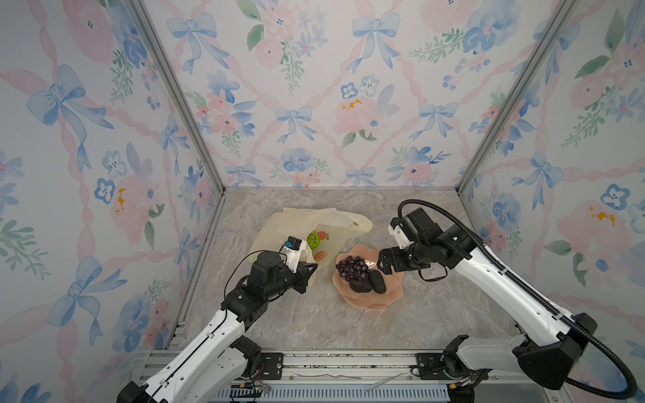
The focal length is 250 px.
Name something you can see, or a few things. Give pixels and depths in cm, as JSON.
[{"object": "purple grape bunch", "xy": [355, 268], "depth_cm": 89.7}]
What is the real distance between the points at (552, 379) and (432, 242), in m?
0.285
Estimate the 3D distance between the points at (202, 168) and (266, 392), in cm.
91.3
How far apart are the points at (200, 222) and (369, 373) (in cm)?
88.3
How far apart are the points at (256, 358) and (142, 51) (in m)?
0.952
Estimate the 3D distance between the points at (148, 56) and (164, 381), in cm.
90.0
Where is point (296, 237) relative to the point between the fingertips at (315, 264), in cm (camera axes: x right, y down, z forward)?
-4.9, -8.9, -7.8
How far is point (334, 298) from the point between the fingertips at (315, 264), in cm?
20.3
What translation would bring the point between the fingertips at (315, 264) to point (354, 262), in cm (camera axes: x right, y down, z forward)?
13.5, 2.3, 15.2
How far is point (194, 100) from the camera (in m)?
0.935
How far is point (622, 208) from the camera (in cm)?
58.0
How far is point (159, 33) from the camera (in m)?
0.780
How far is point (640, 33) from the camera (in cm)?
56.3
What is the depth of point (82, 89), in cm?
54.6
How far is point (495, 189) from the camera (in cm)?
104.2
